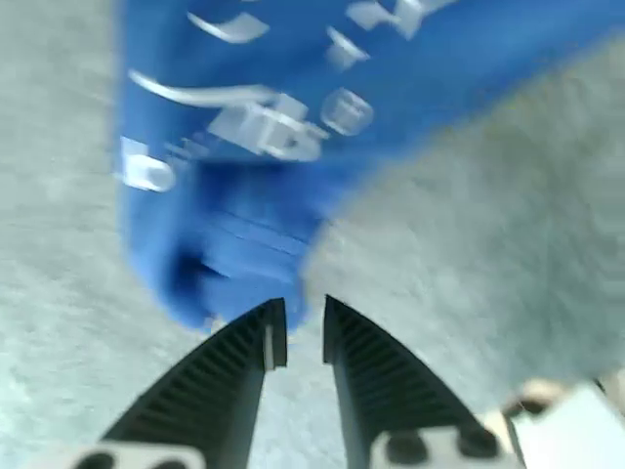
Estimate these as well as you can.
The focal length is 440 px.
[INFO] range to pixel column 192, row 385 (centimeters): 9.5
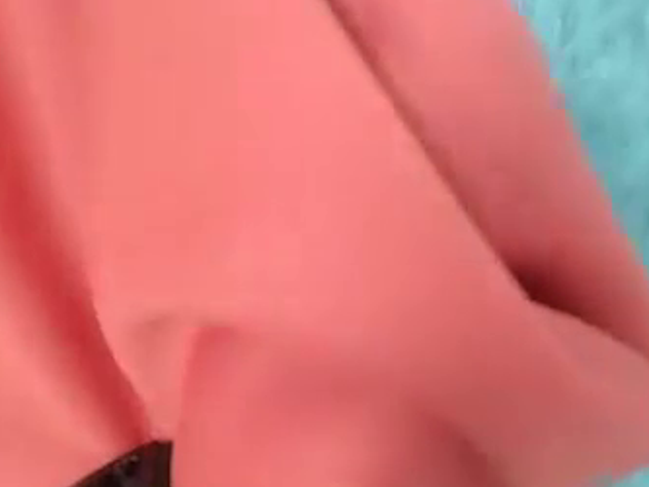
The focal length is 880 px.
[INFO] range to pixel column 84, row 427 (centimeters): 14.0
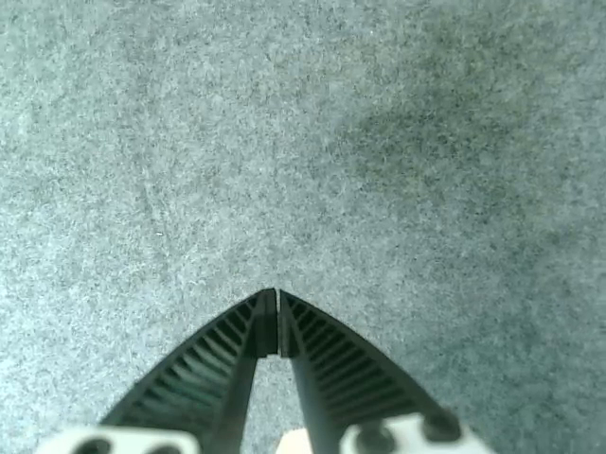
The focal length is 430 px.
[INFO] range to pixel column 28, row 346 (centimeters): 26.5
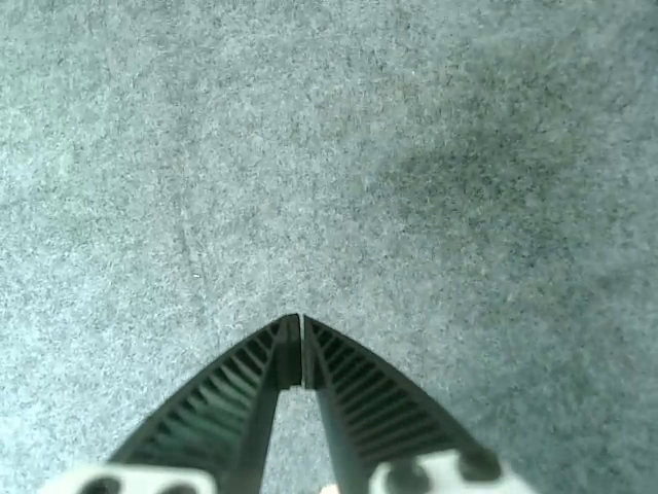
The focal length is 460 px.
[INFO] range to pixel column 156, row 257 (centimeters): 26.9
